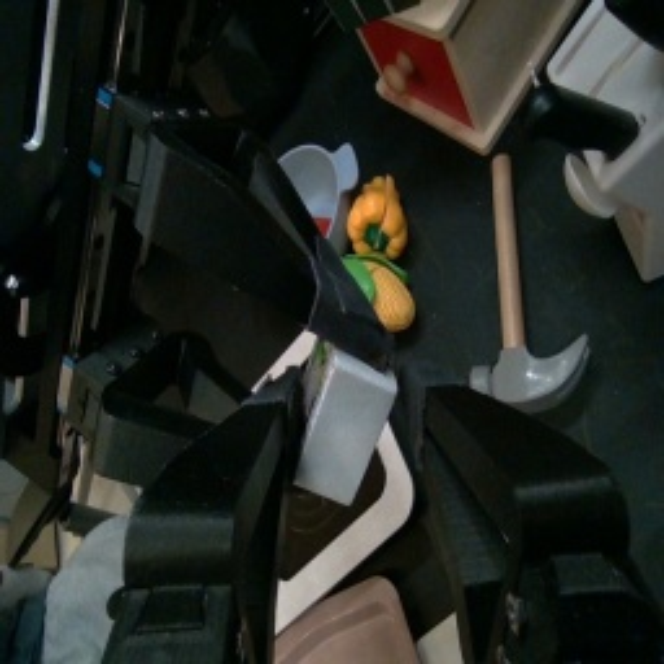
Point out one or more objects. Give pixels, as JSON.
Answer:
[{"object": "yellow-green toy vegetable", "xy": [377, 229]}, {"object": "toy hammer", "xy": [517, 351]}]

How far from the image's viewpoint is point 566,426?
27.2 cm

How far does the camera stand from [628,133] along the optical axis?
0.606 ft
